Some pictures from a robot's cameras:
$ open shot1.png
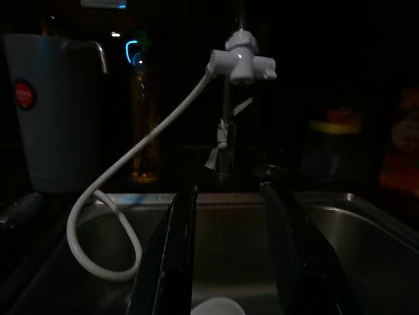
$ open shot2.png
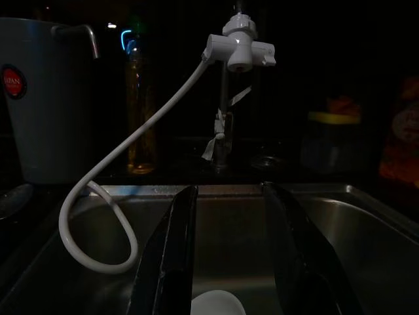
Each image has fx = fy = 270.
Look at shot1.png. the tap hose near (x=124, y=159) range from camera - 40.9cm.
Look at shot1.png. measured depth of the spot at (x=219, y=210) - 47.6cm.
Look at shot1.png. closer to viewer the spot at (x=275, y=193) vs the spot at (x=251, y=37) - The spot at (x=275, y=193).
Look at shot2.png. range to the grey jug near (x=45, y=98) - 37.1cm.
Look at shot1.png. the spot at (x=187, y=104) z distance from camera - 39.8cm.
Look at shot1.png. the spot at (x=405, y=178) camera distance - 48.3cm.
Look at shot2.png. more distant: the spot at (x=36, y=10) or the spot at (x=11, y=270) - The spot at (x=36, y=10).
